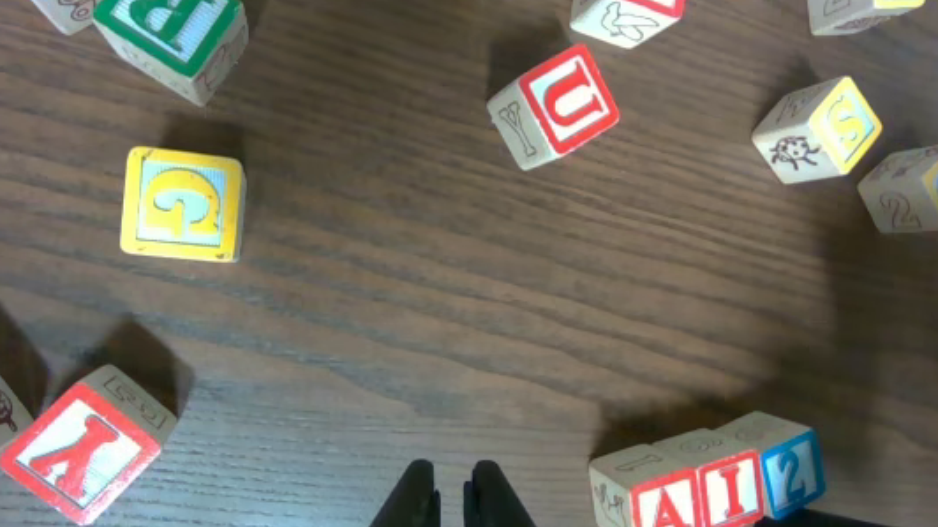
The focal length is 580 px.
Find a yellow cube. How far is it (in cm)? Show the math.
Location: (923, 191)
Edges: (915, 151), (928, 229)
Apparent span = sqrt((928 - 915)**2 + (229 - 151)**2) = 79 px
Real span ~ 3.6 cm
Distance = focal length * real span / apparent span = 580 * 3.6 / 79 = 26.4 cm
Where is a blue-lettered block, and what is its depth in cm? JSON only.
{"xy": [785, 441], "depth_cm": 23.1}
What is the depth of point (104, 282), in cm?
18.3
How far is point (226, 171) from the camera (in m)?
0.17
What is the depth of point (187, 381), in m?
0.19
